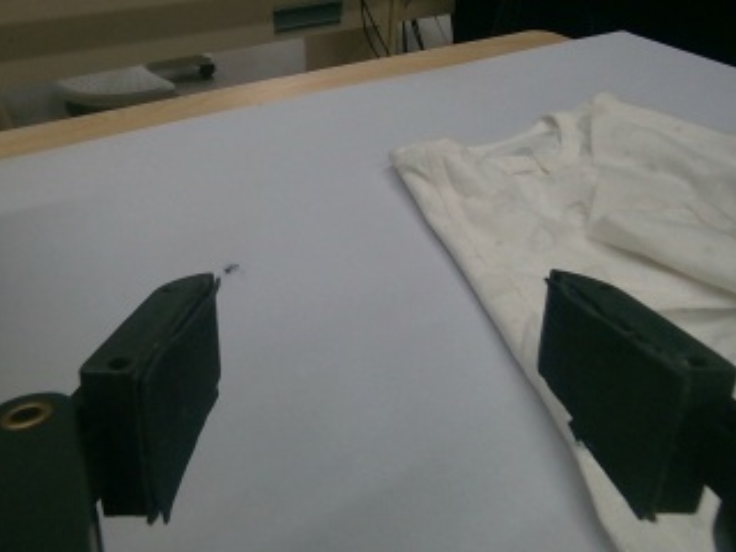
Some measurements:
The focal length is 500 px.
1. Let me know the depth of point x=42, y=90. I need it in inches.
65.8
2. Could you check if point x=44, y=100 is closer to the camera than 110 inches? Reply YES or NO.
YES
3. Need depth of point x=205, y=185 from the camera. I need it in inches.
11.2
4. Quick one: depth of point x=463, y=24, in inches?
56.2
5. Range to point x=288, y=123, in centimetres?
34.8
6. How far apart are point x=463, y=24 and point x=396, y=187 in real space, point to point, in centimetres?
134.0
